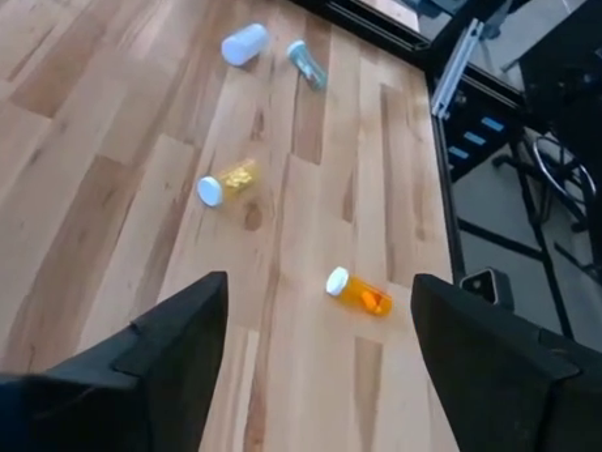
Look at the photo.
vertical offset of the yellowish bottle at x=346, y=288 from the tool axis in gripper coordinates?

It's 14.4 centimeters down in the gripper's frame.

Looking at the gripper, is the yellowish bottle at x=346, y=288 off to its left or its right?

The answer is right.

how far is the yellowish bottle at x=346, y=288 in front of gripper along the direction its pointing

Something like 26.4 centimeters.

